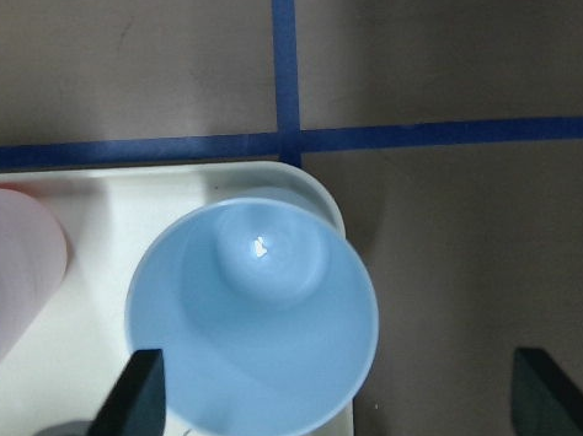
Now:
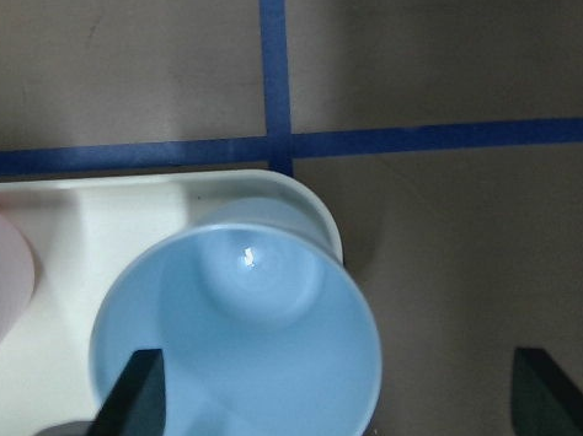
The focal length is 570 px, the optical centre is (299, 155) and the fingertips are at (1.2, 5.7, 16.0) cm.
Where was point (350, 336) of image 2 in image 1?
[351, 311]
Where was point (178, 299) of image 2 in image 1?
[198, 278]
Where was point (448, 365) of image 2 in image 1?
[444, 345]
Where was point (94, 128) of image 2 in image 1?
[122, 124]
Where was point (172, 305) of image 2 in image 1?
[193, 283]
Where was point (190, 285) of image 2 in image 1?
[208, 266]
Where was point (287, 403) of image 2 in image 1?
[294, 370]
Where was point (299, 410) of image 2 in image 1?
[304, 376]
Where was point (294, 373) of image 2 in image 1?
[301, 345]
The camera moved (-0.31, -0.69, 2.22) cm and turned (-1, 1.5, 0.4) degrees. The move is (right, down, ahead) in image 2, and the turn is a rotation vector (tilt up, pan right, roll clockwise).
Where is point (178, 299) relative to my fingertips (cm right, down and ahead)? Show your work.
In image 1: (198, 278)
Lens distortion: small
With the camera's turn undone = (198, 278) rotated by (1, -1.5, -0.4) degrees = (184, 269)
Shift in y = 269 - 299 = -30 px
Pixels from centre = 269 - 155 = 114 px
Depth = (focal length * move down - pixels from centre * move ahead) / shift = (570 * (-0.69) - 114 * 2.22) / (-30) = (-393.3 - 253.08) / (-30) = -646.38 / (-30) = 21.5 cm
Right of the camera = (x - centre x) * depth / focal length = (178 - 299) * 21.5 / 570 = -4.6 cm
Down from the camera = (y - centre y) * depth / focal length = (299 - 155) * 21.5 / 570 = 5.4 cm
From the fingertips = (right, down, depth) - fingertips = (-4.6, 5.4, 21.5) - (1.2, 5.7, 16.0) = (-5.8, -0.3, 5.5) cm
If I closed now, would that point be between the fingertips? no
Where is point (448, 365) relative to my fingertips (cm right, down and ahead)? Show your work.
In image 1: (444, 345)
Lens distortion: small
With the camera's turn undone = (444, 345) rotated by (1, -1.5, -0.4) degrees = (429, 332)
Shift in y = 332 - 365 = -33 px
Pixels from centre = 332 - 155 = 177 px
Depth = (focal length * move down - pixels from centre * move ahead) / shift = (570 * (-0.69) - 177 * 2.22) / (-33) = (-393.3 - 392.94) / (-33) = -786.24 / (-33) = 23.8 cm
Right of the camera = (x - centre x) * depth / focal length = (448 - 299) * 23.8 / 570 = 6.2 cm
Down from the camera = (y - centre y) * depth / focal length = (365 - 155) * 23.8 / 570 = 8.8 cm
From the fingertips = (right, down, depth) - fingertips = (6.2, 8.8, 23.8) - (1.2, 5.7, 16.0) = (5.0, 3.1, 7.8) cm
If I closed now, would that point be between the fingertips? no
